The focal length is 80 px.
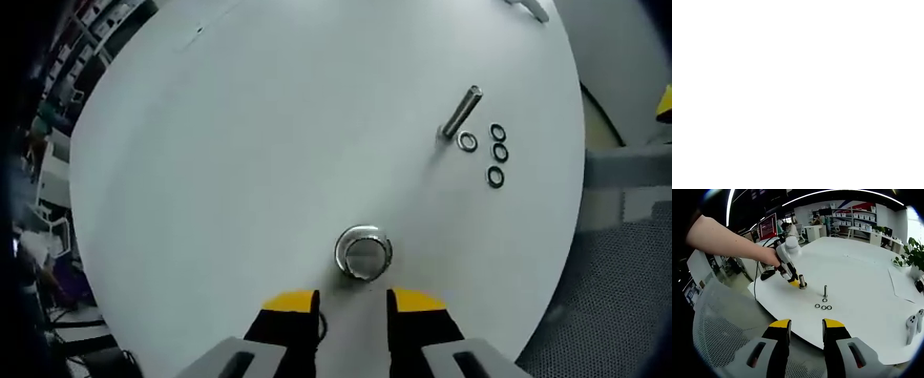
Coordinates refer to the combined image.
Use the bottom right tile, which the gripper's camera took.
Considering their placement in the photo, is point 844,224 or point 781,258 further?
point 844,224

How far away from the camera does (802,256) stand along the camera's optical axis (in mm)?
642

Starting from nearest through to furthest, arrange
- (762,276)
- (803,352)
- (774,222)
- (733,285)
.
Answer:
(803,352)
(762,276)
(774,222)
(733,285)

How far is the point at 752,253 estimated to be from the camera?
0.689 feet

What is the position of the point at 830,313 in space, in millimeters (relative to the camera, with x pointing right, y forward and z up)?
(94, 260, -104)

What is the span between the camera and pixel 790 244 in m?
0.22

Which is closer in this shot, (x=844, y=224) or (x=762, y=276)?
(x=762, y=276)

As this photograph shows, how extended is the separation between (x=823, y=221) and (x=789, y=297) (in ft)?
13.14

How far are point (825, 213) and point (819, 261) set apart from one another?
3.60 m

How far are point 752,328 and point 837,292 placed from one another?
15.49 inches

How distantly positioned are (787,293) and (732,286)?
2.84 m

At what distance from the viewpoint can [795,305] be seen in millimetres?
318

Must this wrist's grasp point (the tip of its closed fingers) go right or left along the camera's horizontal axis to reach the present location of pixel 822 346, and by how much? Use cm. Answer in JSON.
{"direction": "right", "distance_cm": 4.5}

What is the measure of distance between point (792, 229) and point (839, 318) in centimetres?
244.5

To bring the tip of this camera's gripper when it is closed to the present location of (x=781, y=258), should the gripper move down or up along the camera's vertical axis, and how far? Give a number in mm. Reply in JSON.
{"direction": "up", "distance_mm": 135}

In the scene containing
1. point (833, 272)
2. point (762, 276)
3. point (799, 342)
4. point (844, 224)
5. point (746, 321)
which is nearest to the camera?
point (799, 342)

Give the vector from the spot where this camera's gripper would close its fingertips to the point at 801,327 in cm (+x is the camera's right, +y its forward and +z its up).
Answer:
(-1.7, 12.1, -8.8)

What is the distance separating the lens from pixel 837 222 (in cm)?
349.5

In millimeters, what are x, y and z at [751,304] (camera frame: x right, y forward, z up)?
(-272, 368, -113)

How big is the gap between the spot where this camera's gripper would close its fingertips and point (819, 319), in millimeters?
150

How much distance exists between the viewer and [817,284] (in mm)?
377

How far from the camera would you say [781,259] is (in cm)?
26.5

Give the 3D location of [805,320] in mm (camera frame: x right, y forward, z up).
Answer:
(9, 263, -125)

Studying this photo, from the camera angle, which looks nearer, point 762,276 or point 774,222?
point 762,276

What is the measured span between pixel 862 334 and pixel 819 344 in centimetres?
13.8

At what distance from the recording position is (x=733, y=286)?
6.600 feet

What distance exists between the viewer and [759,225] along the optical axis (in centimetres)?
67.0
